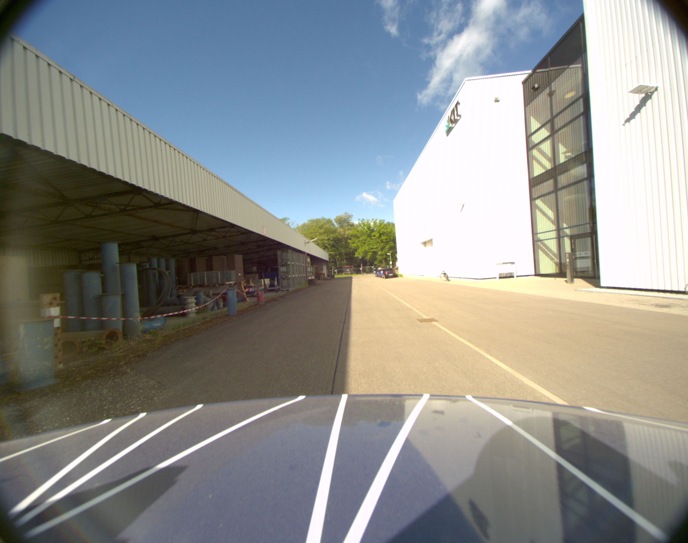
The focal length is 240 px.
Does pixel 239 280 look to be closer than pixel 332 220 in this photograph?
Yes

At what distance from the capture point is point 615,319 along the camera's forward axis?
19.1 feet

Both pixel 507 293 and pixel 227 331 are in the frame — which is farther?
pixel 507 293

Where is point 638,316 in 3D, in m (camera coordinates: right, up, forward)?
(7.13, -1.03, 5.89)

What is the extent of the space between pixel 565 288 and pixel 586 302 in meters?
4.22

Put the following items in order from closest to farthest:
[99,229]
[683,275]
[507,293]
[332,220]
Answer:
[683,275] < [507,293] < [99,229] < [332,220]

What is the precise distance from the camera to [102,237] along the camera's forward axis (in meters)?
15.2

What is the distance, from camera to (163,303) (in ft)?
30.8

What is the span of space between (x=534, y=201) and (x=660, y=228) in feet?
37.6

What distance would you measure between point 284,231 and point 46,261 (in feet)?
49.5

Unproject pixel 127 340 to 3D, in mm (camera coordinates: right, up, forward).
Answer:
(-5372, -1630, 5951)

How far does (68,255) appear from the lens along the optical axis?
16764 millimetres

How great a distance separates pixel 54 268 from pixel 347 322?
17.7m

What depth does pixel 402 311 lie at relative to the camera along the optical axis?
9.47 m

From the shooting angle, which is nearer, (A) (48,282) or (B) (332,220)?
(A) (48,282)

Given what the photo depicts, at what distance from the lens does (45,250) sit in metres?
15.5

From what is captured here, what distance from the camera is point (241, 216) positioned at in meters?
12.0

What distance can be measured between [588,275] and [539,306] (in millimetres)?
12763

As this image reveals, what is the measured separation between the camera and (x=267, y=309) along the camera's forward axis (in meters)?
11.2

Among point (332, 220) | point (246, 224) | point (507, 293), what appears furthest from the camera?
point (332, 220)

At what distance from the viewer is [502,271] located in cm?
1637

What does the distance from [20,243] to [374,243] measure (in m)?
56.2

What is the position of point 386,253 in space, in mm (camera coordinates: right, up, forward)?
(10582, 5368, 62691)
